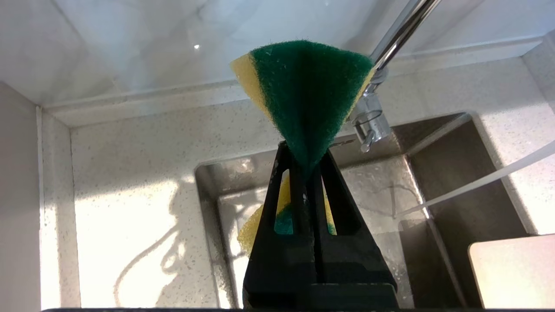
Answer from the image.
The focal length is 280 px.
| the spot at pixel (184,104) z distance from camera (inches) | 16.6 |
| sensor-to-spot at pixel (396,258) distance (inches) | 24.2 |
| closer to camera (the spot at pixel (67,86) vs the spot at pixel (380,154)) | spot at pixel (67,86) |
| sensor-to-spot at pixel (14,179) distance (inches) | 11.7 |
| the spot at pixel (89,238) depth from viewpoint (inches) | 14.1 |
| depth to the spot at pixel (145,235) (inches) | 14.5 |
